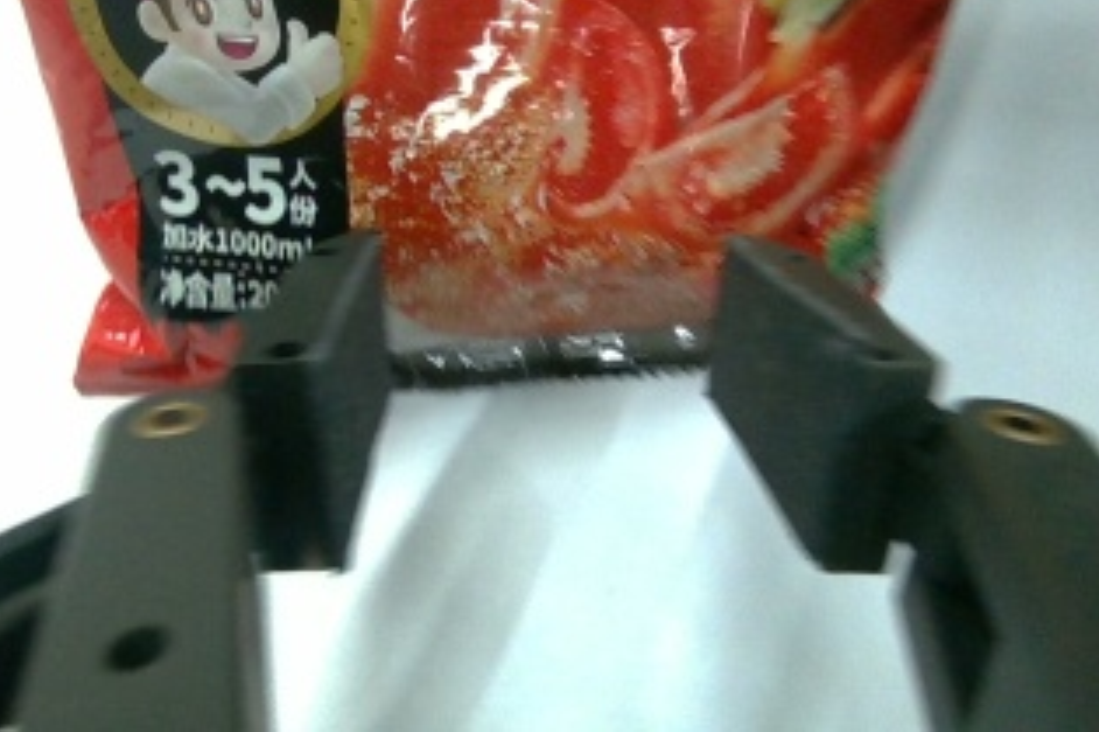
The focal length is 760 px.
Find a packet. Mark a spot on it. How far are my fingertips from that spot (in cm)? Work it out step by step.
Where the fingertips would meet: at (568, 325), depth ≈ 11.2 cm
Packet: at (607, 85), depth ≈ 12.5 cm
Forward = object depth - fingertip depth = 12.5 - 11.2 = 1.3 cm
Right of the fingertips ≈ 0.8 cm
Down from the fingertips ≈ -3.9 cm
Straight-line distance = sqrt(forward^2 + right^2 + down^2) = sqrt(1.3^2 + 0.8^2 + (-3.9)^2) = 4.2 cm
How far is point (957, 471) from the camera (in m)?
0.068
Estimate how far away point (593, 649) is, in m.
0.121
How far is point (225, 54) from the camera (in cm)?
11.7
